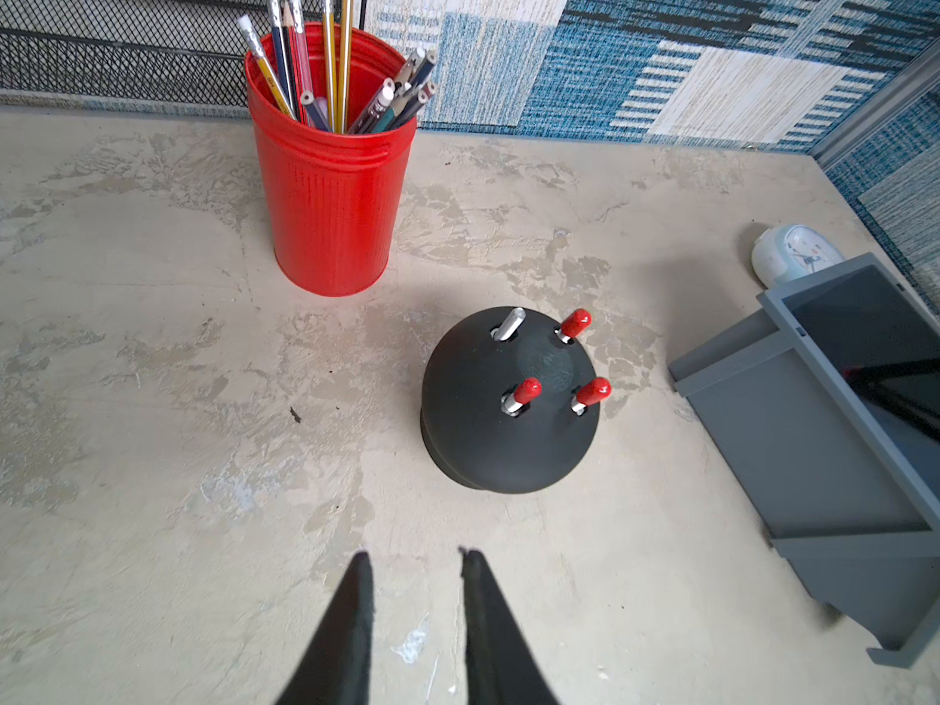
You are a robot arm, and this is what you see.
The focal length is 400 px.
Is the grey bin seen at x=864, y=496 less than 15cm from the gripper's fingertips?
No.
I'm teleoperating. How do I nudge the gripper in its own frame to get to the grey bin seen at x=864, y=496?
Right by 30.5cm; down by 12.3cm; forward by 14.0cm.
